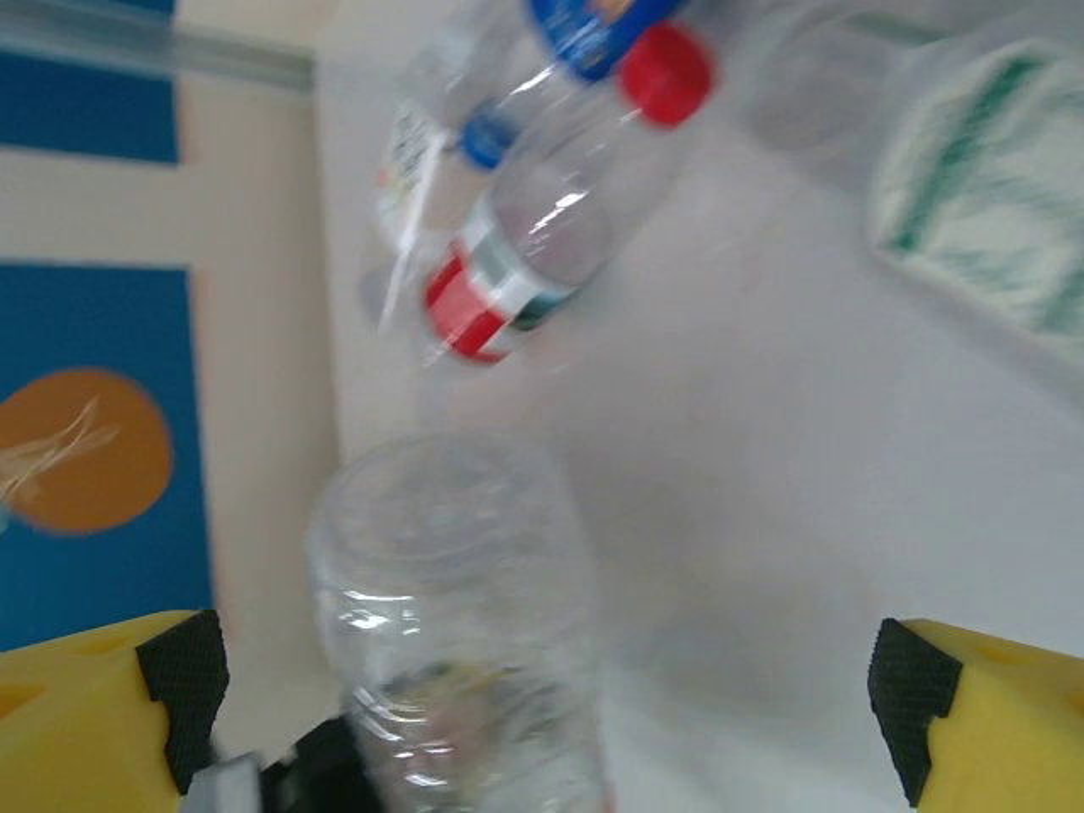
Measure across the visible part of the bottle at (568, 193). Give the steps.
Real size ≈ 6.6 cm
Edge pixels: (518, 143), (622, 247)
Size in the image = √((622 − 518)² + (247 − 143)²) = 147 px
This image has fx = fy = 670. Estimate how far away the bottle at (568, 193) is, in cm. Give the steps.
Distance = focal length × real size / size in the image = 670 × 6.6 / 147 = 30.1 cm
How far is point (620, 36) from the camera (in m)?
0.25
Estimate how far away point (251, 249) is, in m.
0.74
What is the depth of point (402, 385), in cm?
55.4
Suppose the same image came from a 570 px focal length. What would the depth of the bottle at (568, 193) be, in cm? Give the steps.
Distance = focal length × real size / size in the image = 570 × 6.6 / 147 = 25.6 cm
